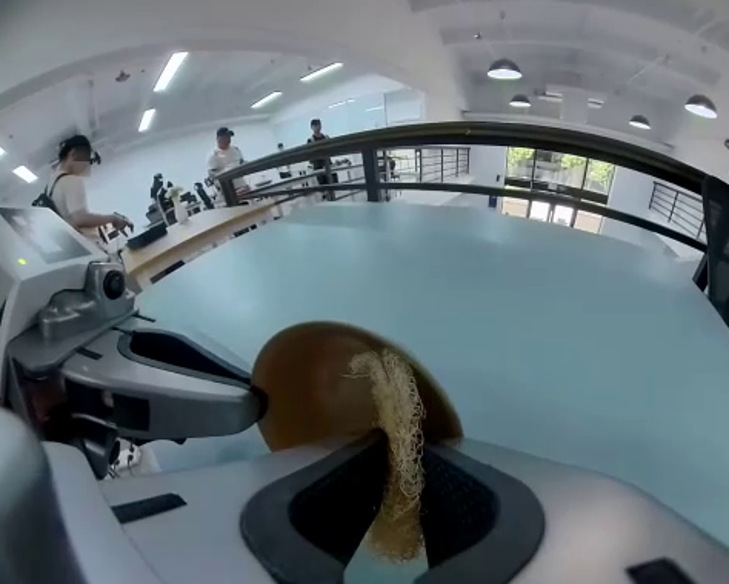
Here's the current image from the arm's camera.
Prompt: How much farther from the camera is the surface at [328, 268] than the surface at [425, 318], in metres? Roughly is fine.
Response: 0.15 m

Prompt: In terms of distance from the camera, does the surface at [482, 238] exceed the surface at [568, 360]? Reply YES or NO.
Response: YES

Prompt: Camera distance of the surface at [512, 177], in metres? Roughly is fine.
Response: 5.16 m

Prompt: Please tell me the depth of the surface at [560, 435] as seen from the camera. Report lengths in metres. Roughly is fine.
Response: 0.12 m

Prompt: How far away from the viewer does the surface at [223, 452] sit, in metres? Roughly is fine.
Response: 0.17 m

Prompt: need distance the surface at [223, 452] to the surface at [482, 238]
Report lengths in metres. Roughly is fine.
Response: 0.53 m

